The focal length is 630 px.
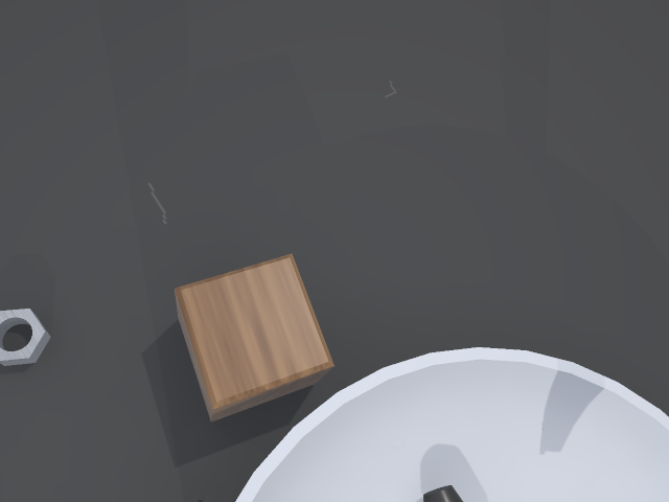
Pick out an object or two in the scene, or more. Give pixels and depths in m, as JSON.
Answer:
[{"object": "block", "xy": [252, 336], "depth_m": 0.148}, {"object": "nut", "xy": [33, 343], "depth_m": 0.160}]

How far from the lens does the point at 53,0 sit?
0.204 m

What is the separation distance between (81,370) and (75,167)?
2.35 inches

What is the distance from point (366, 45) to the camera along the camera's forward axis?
0.728 ft

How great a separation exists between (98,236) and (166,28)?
2.98 inches

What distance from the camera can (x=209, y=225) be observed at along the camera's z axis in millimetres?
187

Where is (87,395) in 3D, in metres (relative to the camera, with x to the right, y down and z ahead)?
(-0.064, 0.038, 0.164)

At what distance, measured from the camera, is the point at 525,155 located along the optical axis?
0.717 feet

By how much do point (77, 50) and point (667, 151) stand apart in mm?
206

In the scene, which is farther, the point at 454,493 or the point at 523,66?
the point at 523,66

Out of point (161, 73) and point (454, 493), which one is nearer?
point (454, 493)

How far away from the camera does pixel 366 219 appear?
7.79 inches

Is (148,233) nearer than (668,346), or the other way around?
(148,233)

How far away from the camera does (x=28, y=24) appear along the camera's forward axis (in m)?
0.199

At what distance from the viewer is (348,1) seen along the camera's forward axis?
0.746 feet

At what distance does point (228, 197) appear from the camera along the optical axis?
0.192m

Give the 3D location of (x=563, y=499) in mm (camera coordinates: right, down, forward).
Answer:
(62, 67, 172)

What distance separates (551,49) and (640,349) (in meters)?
0.114
